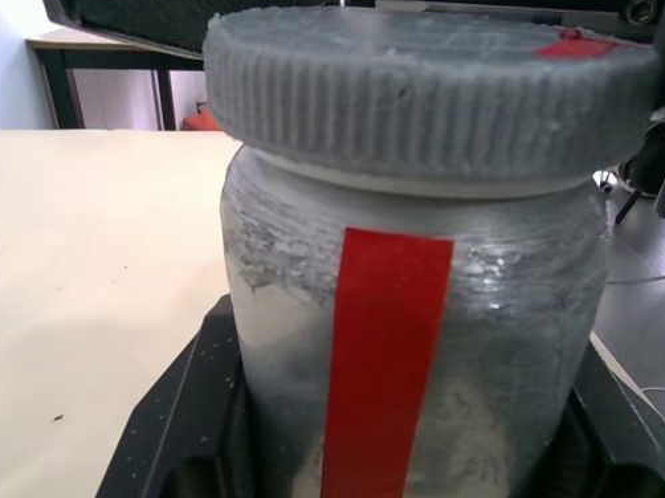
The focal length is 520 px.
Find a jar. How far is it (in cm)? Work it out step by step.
Pixel: (415, 384)
Opposite edges: (232, 296), (599, 296)
Size in the image = 599 - 232 = 367 px
Actual size ≈ 4.3 cm
Distance = focal length · actual size / size in the image = 520 · 4.3 / 367 = 6.1 cm
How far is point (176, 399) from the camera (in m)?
0.063
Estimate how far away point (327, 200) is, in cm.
5.4
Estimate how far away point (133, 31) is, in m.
0.065
